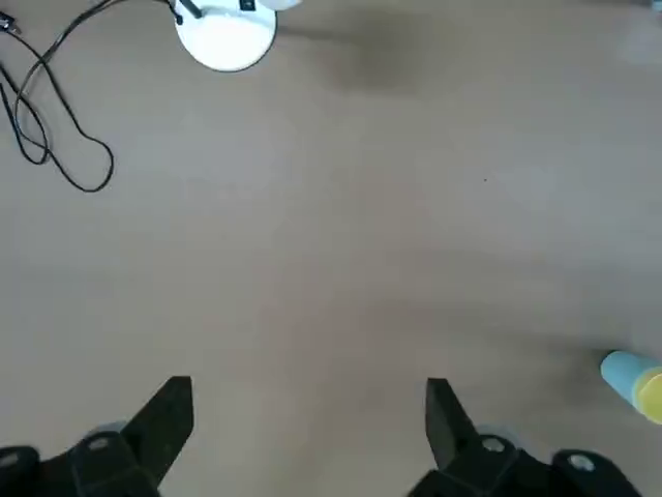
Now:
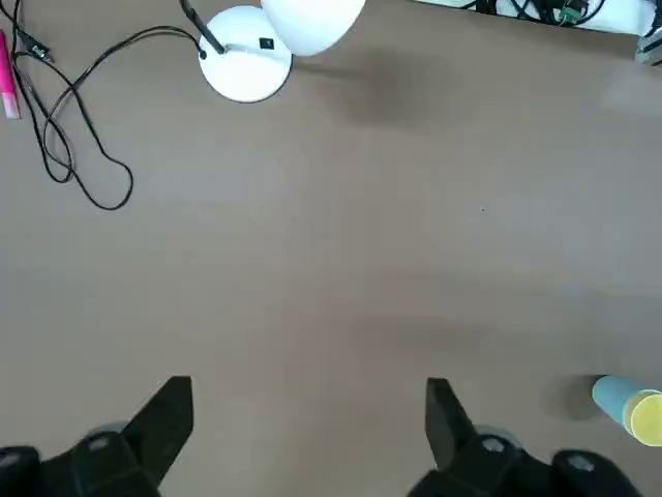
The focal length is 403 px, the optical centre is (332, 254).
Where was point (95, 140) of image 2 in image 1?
[70, 117]
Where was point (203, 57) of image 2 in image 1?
[179, 22]
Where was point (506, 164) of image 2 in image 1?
[509, 130]
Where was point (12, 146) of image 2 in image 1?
out of view
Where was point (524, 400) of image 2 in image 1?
[530, 378]
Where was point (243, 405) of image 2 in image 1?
[239, 389]
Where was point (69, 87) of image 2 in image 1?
[39, 60]
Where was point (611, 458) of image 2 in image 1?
[620, 434]
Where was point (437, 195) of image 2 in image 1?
[435, 165]
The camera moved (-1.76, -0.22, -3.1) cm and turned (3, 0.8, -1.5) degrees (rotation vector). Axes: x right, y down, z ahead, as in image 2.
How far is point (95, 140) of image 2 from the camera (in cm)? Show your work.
Match in image 1: (70, 117)
Lens distortion: small
Without the rotation = (70, 117) rotated by (-3, -0.8, 1.5) degrees = (70, 132)
Parallax in x = 70 - 95 = -25 px
Pixels from centre = 70 - 332 = -262 px
Depth = (focal length × move right - pixels from centre × move ahead) / parallax = (403 × (-1.76) - (-262) × (-3.1)) / (-25) = (-709.28 - 812.2) / (-25) = -1521.48 / (-25) = 60.9 cm
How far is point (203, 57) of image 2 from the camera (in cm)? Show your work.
Match in image 1: (179, 22)
Lens distortion: small
Without the rotation = (179, 22) rotated by (-3, -0.8, 1.5) degrees = (183, 44)
Parallax in x = 183 - 203 = -20 px
Pixels from centre = 183 - 332 = -149 px
Depth = (focal length × move right - pixels from centre × move ahead) / parallax = (403 × (-1.76) - (-149) × (-3.1)) / (-20) = (-709.28 - 461.9) / (-20) = -1171.18 / (-20) = 58.6 cm
